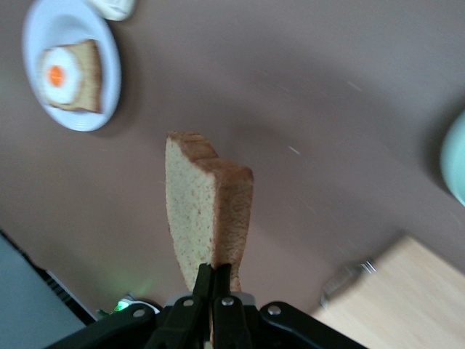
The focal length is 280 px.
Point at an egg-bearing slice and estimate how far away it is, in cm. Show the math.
Position in the image: (60, 75)
Opposite edges: (53, 101), (67, 49)
Size in pixels = sqrt((67 - 53)^2 + (101 - 49)^2) = 54 px
Real size: about 9.2 cm
Depth = focal length * real size / size in pixels = 280 * 9.2 / 54 = 47.7 cm
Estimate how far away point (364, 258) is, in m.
0.390
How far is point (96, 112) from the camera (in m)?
0.469
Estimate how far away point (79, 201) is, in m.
0.632
